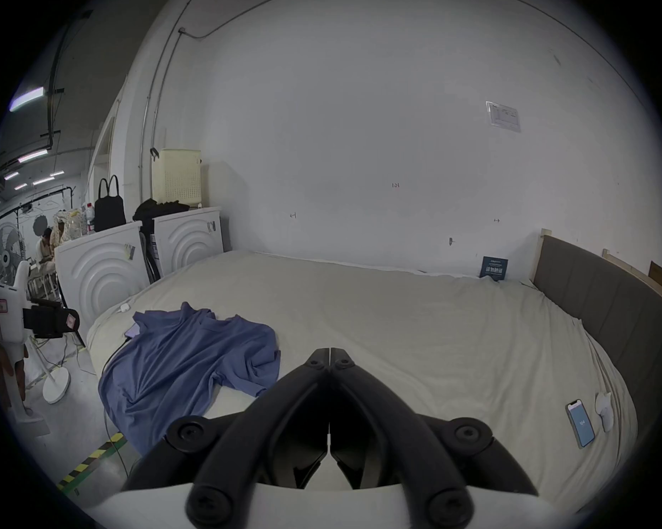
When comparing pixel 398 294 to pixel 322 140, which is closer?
pixel 398 294

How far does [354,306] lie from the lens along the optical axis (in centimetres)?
67.8

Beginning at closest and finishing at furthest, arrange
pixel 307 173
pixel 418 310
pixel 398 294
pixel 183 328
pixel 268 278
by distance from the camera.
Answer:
pixel 183 328, pixel 418 310, pixel 398 294, pixel 268 278, pixel 307 173

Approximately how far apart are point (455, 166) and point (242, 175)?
1.436 meters

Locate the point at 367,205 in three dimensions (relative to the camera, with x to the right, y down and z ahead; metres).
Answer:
(0.212, -0.341, 1.115)

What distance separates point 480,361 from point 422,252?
0.776 meters

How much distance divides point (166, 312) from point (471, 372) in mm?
971

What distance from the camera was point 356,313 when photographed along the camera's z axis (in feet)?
2.096

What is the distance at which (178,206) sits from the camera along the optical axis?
107.7 centimetres

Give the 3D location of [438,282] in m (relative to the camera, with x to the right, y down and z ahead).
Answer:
(0.501, 0.084, 0.859)

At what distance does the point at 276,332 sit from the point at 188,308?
0.349m

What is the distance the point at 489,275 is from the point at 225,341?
4.325 feet

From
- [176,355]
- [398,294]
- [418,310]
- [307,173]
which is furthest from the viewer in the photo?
[307,173]

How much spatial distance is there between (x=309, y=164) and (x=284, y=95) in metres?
0.591

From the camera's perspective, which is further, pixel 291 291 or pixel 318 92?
pixel 318 92

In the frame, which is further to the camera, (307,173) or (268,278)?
(307,173)

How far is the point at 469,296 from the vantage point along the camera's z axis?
0.713 meters

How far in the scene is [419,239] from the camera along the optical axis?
1068 millimetres

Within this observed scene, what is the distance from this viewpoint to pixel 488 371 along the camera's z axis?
35.0 cm

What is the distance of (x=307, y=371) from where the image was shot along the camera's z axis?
8.6 centimetres

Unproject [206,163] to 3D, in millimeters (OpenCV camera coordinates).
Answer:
(-1130, -919, 1456)

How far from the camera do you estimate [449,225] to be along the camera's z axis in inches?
38.78

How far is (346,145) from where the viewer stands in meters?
1.050
